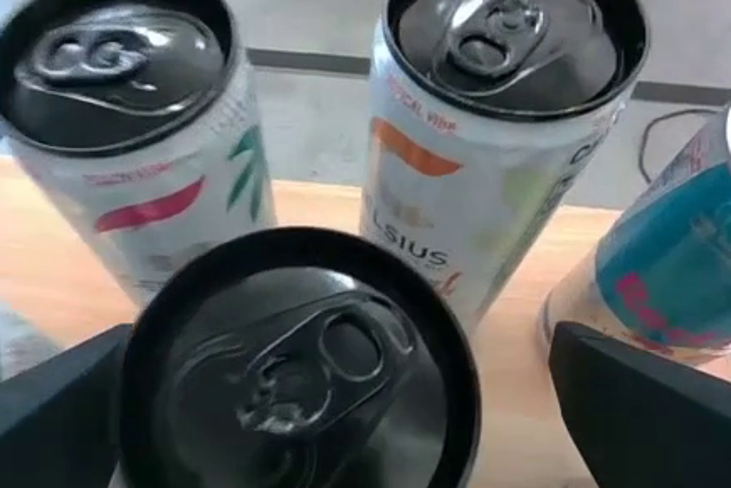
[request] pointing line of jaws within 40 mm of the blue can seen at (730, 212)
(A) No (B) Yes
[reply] (A)
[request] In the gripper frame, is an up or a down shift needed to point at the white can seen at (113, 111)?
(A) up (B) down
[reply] (A)
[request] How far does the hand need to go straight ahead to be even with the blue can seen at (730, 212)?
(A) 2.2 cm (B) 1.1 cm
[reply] (A)
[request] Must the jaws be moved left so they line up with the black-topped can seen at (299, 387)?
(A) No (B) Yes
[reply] (B)
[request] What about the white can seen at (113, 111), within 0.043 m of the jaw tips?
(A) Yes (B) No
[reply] (B)
